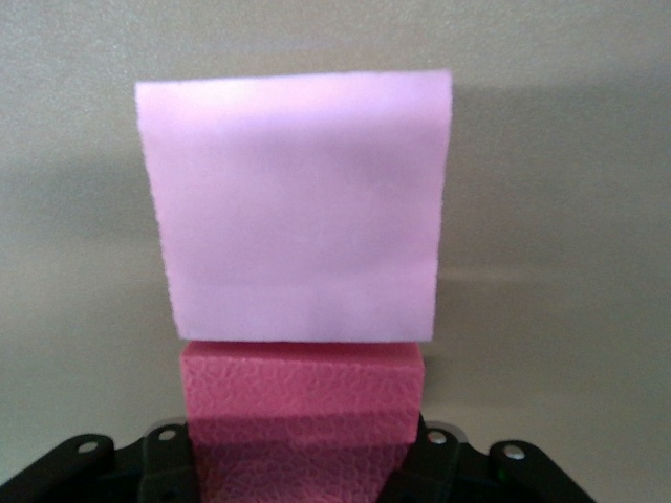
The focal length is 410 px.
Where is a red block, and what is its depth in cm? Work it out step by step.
Position in the image: (304, 409)
Edge pixels: (188, 422), (418, 422)
Apparent size = 418 - 188 = 230 px
Actual size ≈ 5.8 cm
Depth = focal length × actual size / apparent size = 410 × 5.8 / 230 = 10.3 cm
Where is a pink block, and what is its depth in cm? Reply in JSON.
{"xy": [299, 210], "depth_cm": 8.1}
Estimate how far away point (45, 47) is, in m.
0.128
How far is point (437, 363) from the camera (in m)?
0.167
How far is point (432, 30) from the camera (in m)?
0.121
